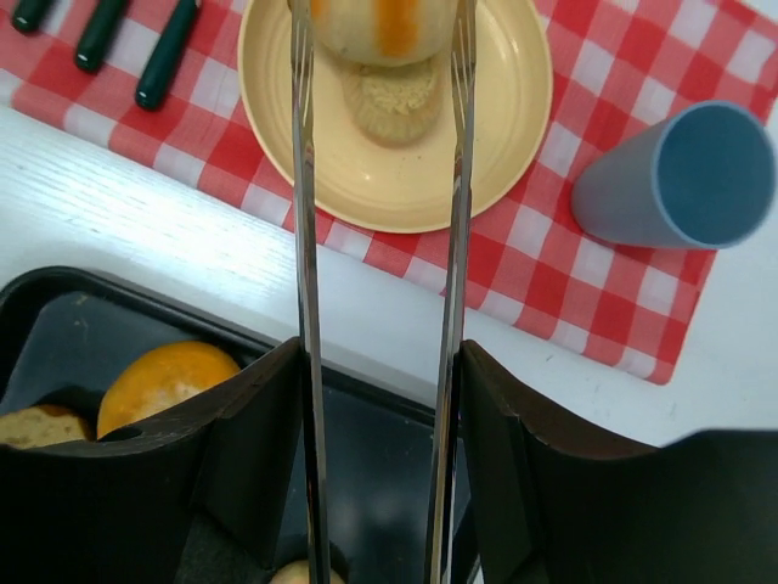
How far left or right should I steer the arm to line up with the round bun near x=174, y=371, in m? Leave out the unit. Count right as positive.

-0.125

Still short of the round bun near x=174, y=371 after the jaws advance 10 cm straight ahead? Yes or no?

No

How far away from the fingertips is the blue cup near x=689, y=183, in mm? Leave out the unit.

257

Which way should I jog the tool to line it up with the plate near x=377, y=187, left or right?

left

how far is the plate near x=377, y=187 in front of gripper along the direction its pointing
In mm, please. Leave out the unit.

172

